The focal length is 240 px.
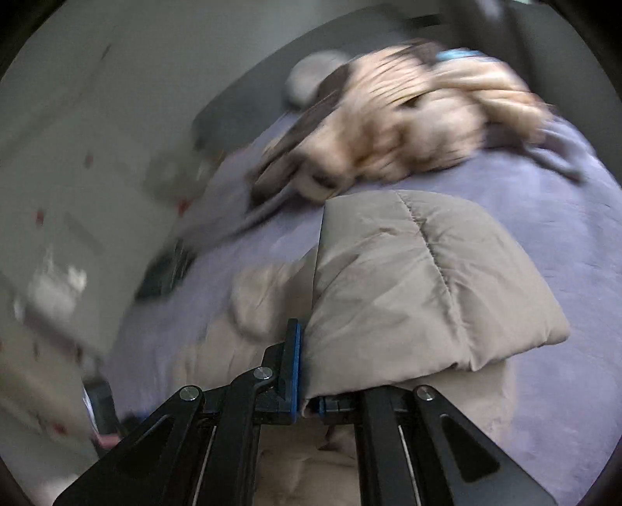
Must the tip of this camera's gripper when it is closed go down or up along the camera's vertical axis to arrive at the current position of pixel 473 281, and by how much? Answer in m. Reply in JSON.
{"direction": "up", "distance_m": 0.029}

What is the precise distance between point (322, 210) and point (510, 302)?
45.6 centimetres

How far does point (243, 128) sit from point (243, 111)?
141mm

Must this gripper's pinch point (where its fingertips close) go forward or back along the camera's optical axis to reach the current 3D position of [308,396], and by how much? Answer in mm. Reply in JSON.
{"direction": "back", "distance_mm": 56}

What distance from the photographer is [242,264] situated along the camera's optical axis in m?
0.556

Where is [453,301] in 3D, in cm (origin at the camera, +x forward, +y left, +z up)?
(8.5, -5.9, -1.5)

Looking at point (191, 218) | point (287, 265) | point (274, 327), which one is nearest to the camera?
point (274, 327)

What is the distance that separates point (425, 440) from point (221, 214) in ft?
2.859

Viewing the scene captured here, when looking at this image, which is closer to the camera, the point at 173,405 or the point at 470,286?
the point at 173,405

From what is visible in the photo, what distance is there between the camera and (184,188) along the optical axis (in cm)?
177.4

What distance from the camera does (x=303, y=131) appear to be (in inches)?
16.76

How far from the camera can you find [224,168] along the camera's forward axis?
1260 millimetres

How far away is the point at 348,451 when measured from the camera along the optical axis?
0.179m

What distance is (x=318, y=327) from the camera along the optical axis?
0.097m

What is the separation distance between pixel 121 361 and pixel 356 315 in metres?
0.960

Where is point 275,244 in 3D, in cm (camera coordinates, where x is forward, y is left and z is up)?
(52.7, 7.4, 4.7)

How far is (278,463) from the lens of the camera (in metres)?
0.196

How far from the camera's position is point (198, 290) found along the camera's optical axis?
60.2cm

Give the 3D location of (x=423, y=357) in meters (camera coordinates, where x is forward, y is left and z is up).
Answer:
(0.071, -0.039, -0.031)

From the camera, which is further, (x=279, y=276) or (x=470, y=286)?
(x=279, y=276)

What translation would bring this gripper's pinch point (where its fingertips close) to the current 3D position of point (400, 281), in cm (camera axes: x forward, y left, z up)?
(-3.5, -3.7, 3.0)

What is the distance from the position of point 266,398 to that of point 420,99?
1.511 ft

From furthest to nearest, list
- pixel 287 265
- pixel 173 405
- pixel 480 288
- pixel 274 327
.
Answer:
pixel 287 265
pixel 274 327
pixel 480 288
pixel 173 405

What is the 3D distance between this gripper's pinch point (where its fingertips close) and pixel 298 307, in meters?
0.177

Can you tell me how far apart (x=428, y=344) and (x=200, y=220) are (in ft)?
3.308

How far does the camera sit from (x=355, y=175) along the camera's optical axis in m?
0.425

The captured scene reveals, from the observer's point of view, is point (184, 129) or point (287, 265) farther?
point (184, 129)
